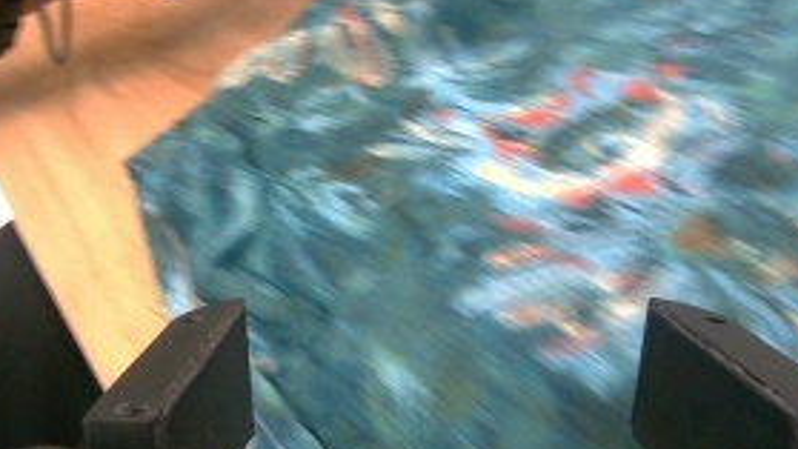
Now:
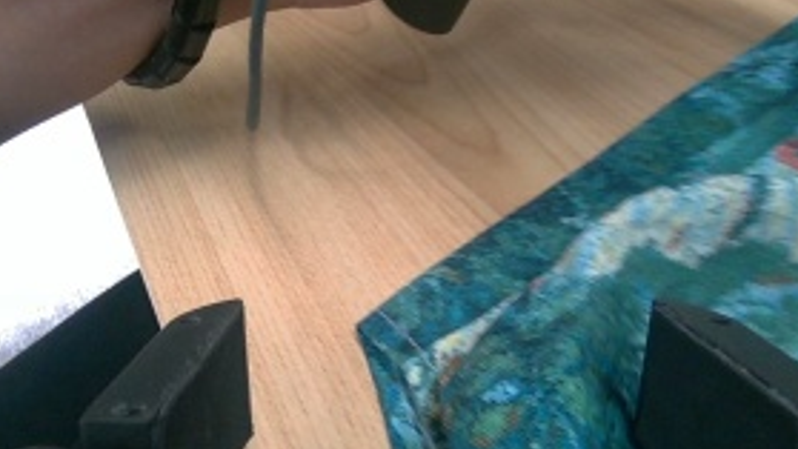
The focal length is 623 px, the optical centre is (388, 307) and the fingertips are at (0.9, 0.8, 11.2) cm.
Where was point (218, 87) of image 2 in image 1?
[42, 65]
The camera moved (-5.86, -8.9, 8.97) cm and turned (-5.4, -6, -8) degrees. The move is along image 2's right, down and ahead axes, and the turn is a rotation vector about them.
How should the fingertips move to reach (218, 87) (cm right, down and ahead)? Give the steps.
Same point in image 1: (42, 65)
Lens distortion: small
Without the rotation = (42, 65) rotated by (5.4, 6, 8) degrees = (150, -33)
Disparity in y = -33 - 87 = -120 px
Pixels from centre = -33 - 307 = -340 px
Depth = (focal length * move down - pixels from centre * move ahead) / disparity = (623 * (-8.9) - (-340) * 8.97) / (-120) = (-5544.7 - (-3049.8)) / (-120) = -2494.9 / (-120) = 20.8 cm
Right of the camera = (x - centre x) * depth / focal length = (218 - 388) * 20.8 / 623 = -5.7 cm
Down from the camera = (y - centre y) * depth / focal length = (87 - 307) * 20.8 / 623 = -7.3 cm
From the fingertips = (right, down, depth) - fingertips = (-5.7, -7.3, 20.8) - (0.9, 0.8, 11.2) = (-6.6, -8.1, 9.6) cm
Would closing now pinch that exact spot? no
